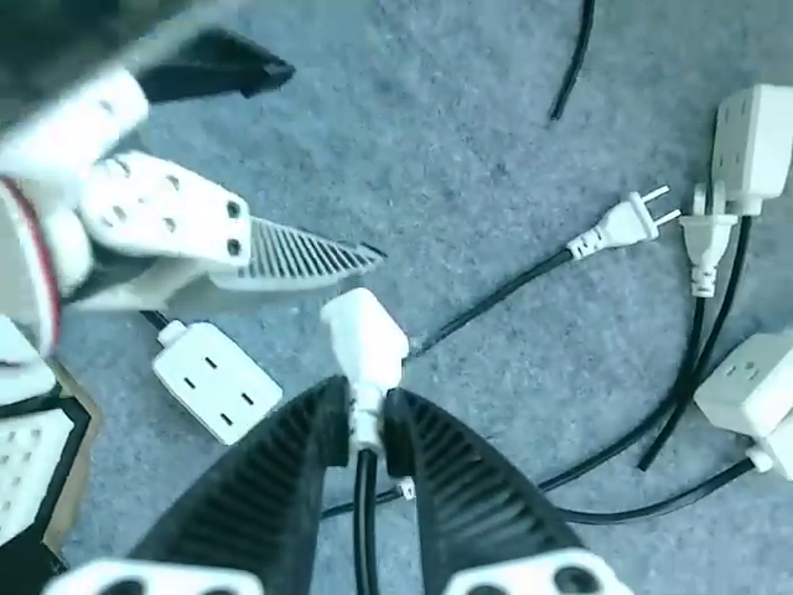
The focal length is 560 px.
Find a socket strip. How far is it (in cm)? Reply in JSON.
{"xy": [211, 378], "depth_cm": 23.1}
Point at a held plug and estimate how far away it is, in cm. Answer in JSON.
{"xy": [364, 347], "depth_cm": 14.2}
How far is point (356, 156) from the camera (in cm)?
25.5
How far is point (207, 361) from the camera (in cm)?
23.2
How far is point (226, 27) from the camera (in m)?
0.252
